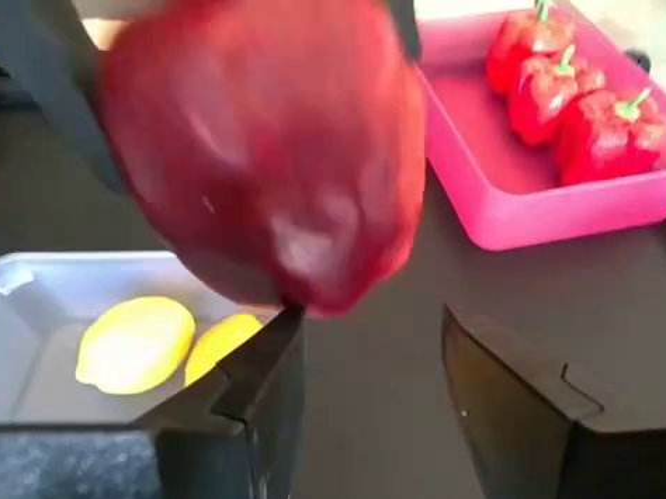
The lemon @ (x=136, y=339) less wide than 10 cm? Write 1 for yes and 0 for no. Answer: 1
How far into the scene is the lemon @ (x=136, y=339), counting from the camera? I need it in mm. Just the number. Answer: 258
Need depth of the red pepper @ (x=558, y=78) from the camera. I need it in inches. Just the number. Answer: 14.7
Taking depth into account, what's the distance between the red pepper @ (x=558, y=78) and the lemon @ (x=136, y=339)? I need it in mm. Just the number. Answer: 373
